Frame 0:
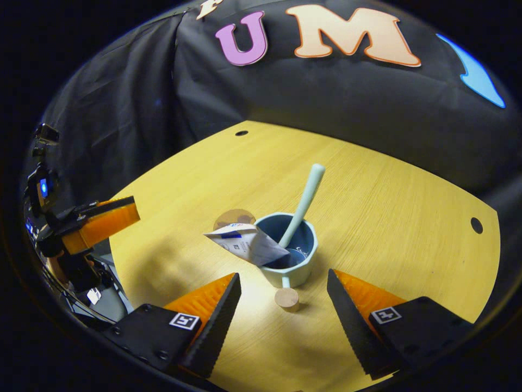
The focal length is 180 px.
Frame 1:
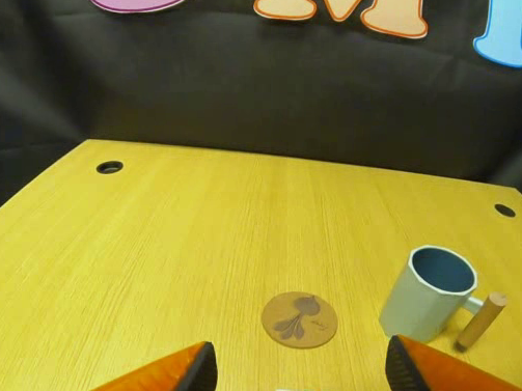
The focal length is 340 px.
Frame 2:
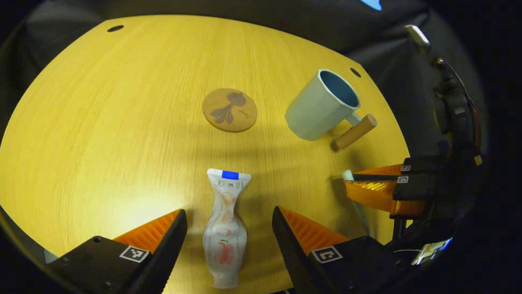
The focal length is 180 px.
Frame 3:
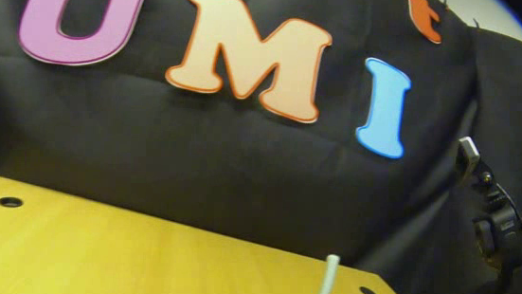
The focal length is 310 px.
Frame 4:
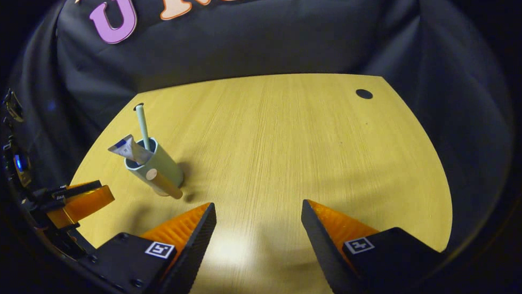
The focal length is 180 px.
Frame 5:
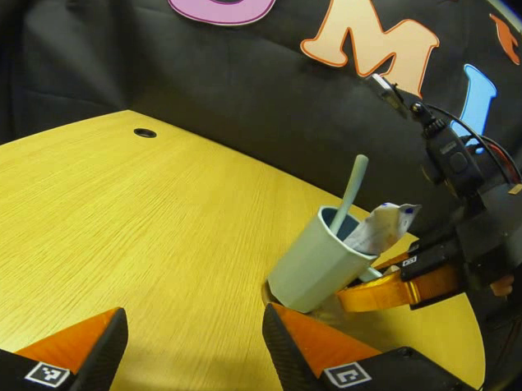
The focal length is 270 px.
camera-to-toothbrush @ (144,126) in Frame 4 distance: 255 mm
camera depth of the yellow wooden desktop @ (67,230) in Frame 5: 218 mm
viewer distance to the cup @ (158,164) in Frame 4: 286 mm
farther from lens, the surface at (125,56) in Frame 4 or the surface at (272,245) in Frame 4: The surface at (125,56) in Frame 4
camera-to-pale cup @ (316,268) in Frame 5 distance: 234 mm
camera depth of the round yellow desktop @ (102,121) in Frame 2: 157 mm
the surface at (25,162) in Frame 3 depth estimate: 537 mm
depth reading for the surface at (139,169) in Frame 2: 158 mm
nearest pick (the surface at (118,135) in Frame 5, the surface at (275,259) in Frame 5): The surface at (275,259) in Frame 5
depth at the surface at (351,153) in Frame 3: 749 mm
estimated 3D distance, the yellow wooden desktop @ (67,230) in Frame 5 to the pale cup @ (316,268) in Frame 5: 255 mm
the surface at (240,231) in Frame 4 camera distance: 282 mm
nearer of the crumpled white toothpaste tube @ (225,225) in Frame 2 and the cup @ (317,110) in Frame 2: The crumpled white toothpaste tube
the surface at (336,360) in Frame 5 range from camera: 89 mm
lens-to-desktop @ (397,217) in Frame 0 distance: 271 mm
